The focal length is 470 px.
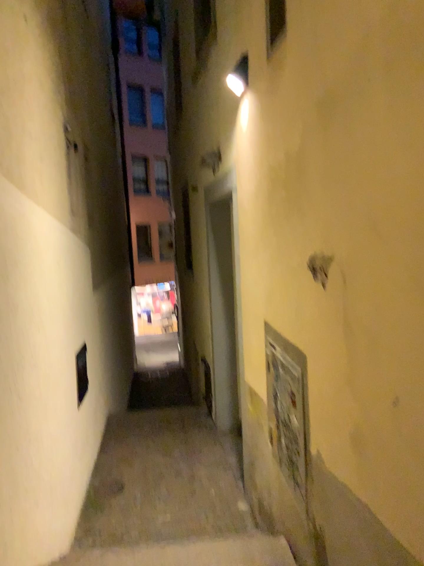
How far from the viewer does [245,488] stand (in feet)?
12.2

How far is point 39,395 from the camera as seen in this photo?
9.38 feet

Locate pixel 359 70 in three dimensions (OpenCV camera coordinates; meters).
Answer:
(0.44, -0.61, 1.38)

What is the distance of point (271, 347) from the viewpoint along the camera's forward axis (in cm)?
262

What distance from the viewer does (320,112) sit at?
1746 mm

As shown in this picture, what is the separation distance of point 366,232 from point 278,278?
106 centimetres

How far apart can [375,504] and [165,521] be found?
9.76ft

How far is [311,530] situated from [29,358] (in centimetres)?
170

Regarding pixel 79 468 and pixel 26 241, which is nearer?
pixel 26 241

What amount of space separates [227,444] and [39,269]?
2.72 metres

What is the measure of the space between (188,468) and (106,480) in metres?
0.78

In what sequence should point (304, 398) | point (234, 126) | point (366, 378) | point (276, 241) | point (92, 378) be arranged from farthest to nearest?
point (92, 378) → point (234, 126) → point (276, 241) → point (304, 398) → point (366, 378)

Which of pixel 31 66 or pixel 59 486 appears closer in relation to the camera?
pixel 31 66

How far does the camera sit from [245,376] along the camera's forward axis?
143 inches

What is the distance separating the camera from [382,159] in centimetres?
129

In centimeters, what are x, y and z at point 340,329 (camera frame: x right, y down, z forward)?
(46, 19, 166)

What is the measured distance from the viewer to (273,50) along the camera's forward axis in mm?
2320

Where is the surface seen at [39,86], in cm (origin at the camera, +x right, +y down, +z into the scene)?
(-117, -130, 321)

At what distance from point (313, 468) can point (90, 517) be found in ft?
9.25

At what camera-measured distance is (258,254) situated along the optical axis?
119 inches

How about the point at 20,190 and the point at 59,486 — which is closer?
the point at 20,190

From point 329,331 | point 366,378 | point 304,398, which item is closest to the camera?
point 366,378

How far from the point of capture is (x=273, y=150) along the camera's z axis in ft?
8.13
